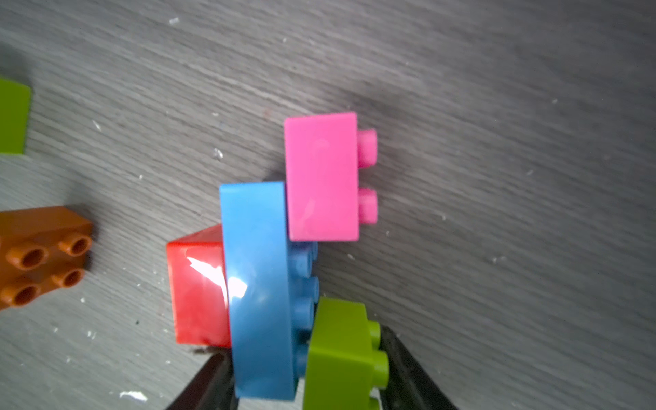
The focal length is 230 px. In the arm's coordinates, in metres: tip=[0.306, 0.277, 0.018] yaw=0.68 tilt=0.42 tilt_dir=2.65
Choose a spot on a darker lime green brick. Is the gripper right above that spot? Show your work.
Darker lime green brick: pixel (341, 355)
Spot straight below the gripper: (321, 337)
Offset right in the picture ≈ 0.010 m
Offset up in the picture ≈ 0.015 m, after correcting for the viewing angle (in raw pixels, the point is below the landing spot)
Picture right, in the arm's axes = (cos(yaw), sin(yaw)) = (cos(0.68), sin(0.68)) = (0.778, 0.629)
Picture up, in the arm's axes = (-sin(yaw), cos(yaw)) = (-0.629, 0.778)
Move = offset right * picture right + offset up * picture up = 0.010 * (0.778, 0.629) + 0.015 * (-0.629, 0.778) = (-0.002, 0.018) m
Target = tip + move = (0.306, 0.277) + (-0.002, 0.018) = (0.304, 0.295) m
Length of the move = sqrt((-0.002)^2 + 0.018^2) = 0.018 m
Lined up (within 0.02 m)? 0.018 < 0.02, so yes
